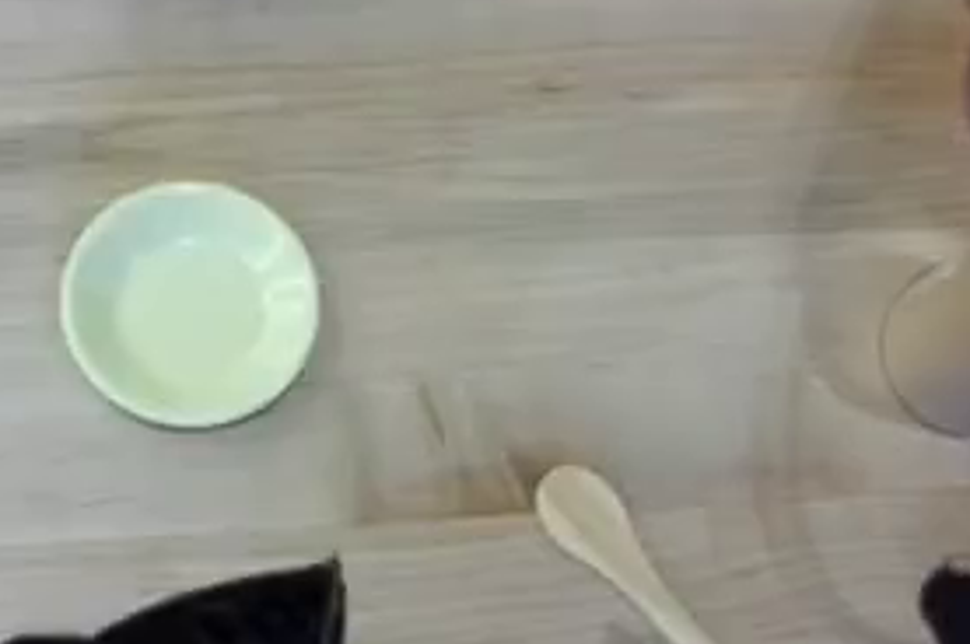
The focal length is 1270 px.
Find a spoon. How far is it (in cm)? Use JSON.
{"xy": [576, 498], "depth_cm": 40.4}
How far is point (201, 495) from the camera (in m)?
0.397
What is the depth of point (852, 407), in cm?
42.6
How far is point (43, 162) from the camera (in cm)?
41.2
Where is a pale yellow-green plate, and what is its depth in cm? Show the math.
Pixel: (194, 288)
Endpoints: (64, 304), (316, 304)
Size in pixels = 316 − 64 = 252 px
Actual size ≈ 7.8 cm
Depth = focal length × actual size / size in pixels = 1270 × 7.8 / 252 = 39.3 cm
